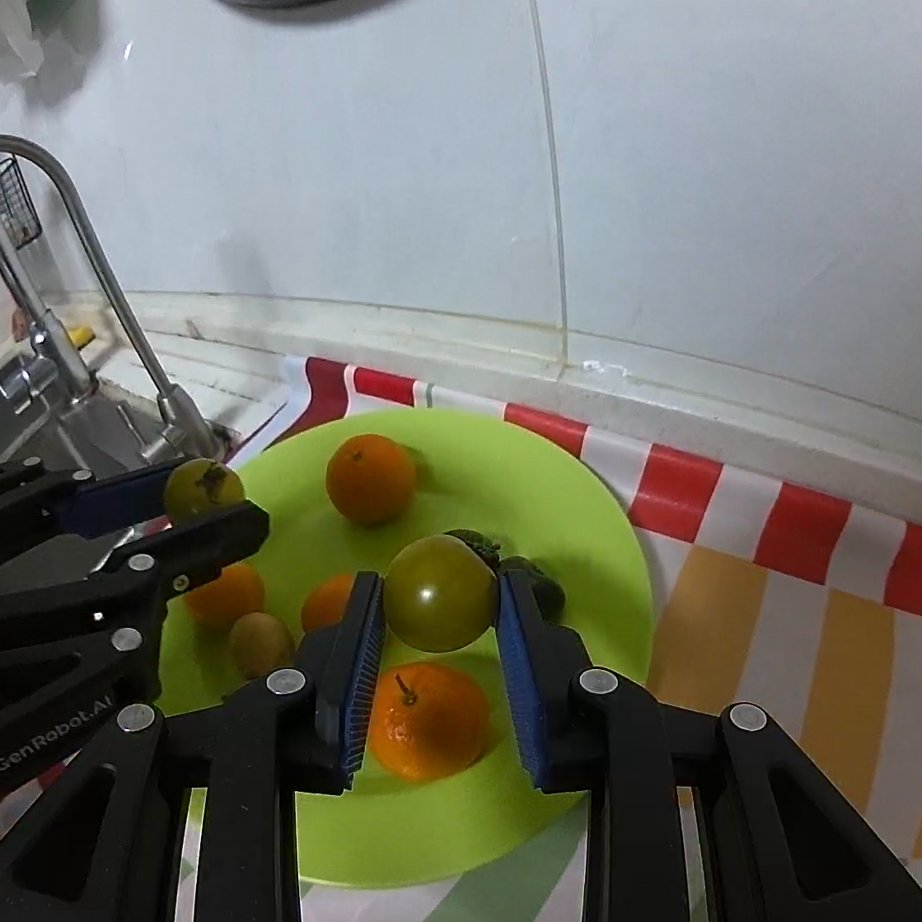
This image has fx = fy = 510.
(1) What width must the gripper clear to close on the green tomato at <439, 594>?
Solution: 2.7 centimetres
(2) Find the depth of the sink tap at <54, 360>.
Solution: 40.7 centimetres
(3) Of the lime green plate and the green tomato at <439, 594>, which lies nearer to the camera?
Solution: the green tomato
